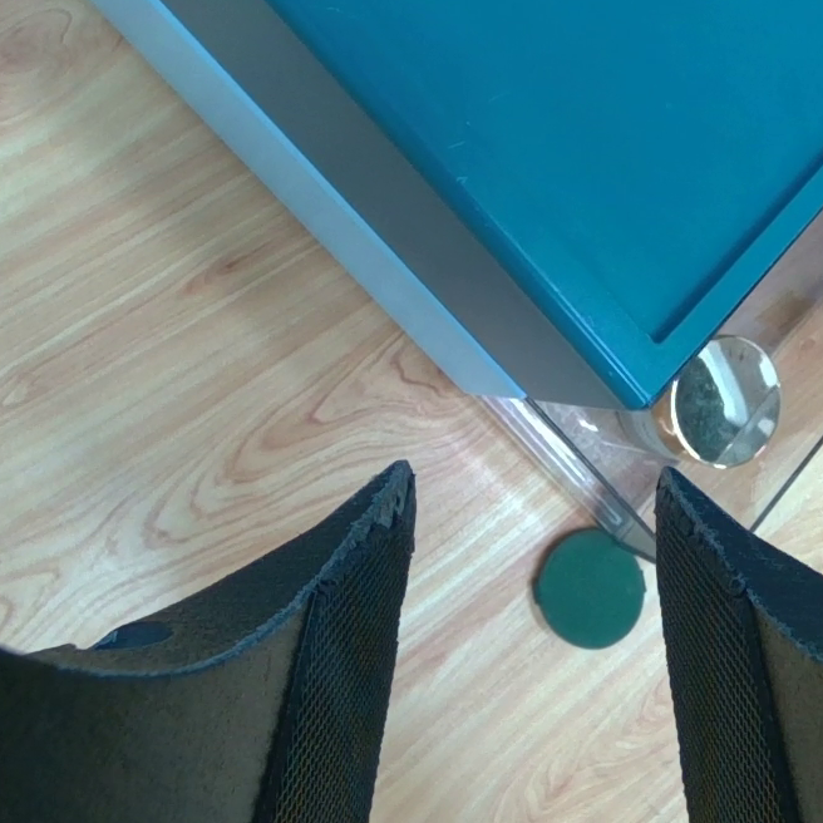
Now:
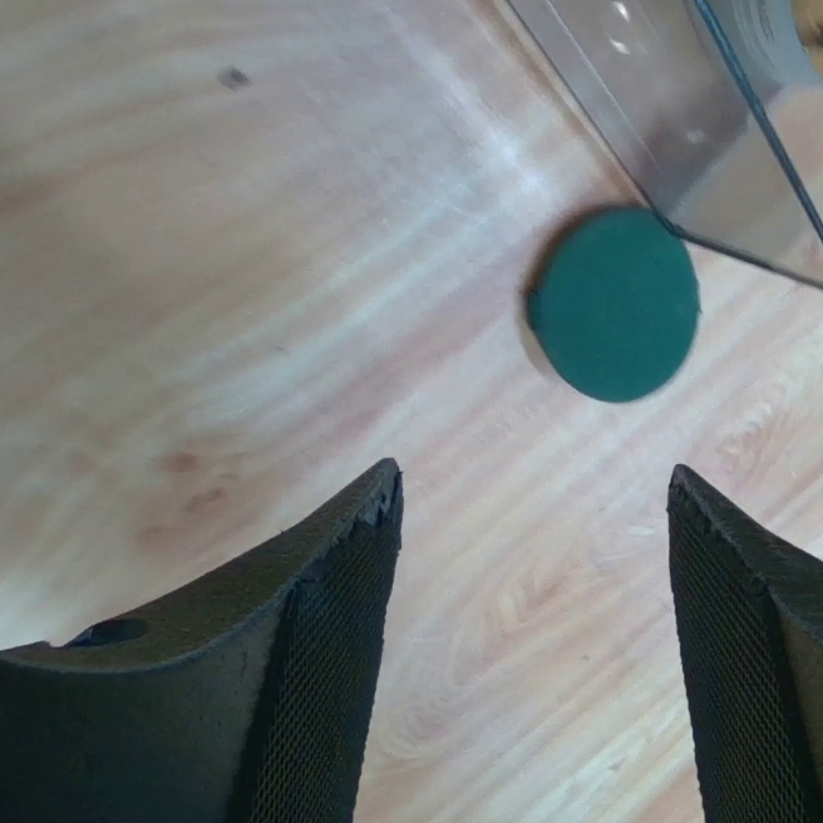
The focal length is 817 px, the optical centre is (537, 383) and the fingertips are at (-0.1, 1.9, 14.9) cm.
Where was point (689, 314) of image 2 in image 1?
[637, 592]
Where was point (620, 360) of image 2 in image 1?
[595, 622]
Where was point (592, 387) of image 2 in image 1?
[579, 639]
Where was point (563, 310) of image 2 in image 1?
[555, 591]
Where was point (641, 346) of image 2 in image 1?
[608, 613]
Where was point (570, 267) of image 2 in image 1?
[556, 565]
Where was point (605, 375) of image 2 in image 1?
[587, 631]
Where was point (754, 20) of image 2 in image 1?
[641, 432]
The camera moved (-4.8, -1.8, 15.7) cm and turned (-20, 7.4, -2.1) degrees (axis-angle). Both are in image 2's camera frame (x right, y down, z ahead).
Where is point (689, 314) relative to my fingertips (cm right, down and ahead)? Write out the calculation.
Match in image 1: (637, 592)
Lens distortion: small
With the camera's turn undone = (637, 592) rotated by (20, -7.4, 2.1) degrees = (526, 303)
Shift in x = 526 - 689 = -163 px
Pixels from centre = 526 - 537 = -11 px
Depth = (focal length × move right - pixels from centre × move ahead) / shift = (817 × (-4.8) - (-11) × 15.7) / (-163) = (-3921.6 - (-172.7)) / (-163) = -3748.9 / (-163) = 23.0 cm
Right of the camera = (x - centre x) × depth / focal length = (689 - 537) × 23.0 / 817 = 4.3 cm
Down from the camera = (y - centre y) × depth / focal length = (314 - 383) × 23.0 / 817 = -1.9 cm
From the fingertips = (right, down, depth) - fingertips = (4.3, -1.9, 23.0) - (-0.1, 1.9, 14.9) = (4.4, -3.8, 8.1) cm
Between the fingers? no
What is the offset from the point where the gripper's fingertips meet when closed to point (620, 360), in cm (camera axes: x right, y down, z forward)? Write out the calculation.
Match in image 1: (595, 622)
Lens distortion: small
With the camera's turn undone = (595, 622) rotated by (20, -7.4, 2.1) degrees = (485, 330)
Shift in x = 485 - 620 = -135 px
Pixels from centre = 485 - 537 = -52 px
Depth = (focal length × move right - pixels from centre × move ahead) / shift = (817 × (-4.8) - (-52) × 15.7) / (-135) = (-3921.6 - (-816.4)) / (-135) = -3105.2 / (-135) = 23.0 cm
Right of the camera = (x - centre x) × depth / focal length = (620 - 537) × 23.0 / 817 = 2.3 cm
Down from the camera = (y - centre y) × depth / focal length = (360 - 383) × 23.0 / 817 = -0.6 cm
From the fingertips = (right, down, depth) - fingertips = (2.3, -0.6, 23.0) - (-0.1, 1.9, 14.9) = (2.4, -2.5, 8.1) cm
Between the fingers? no
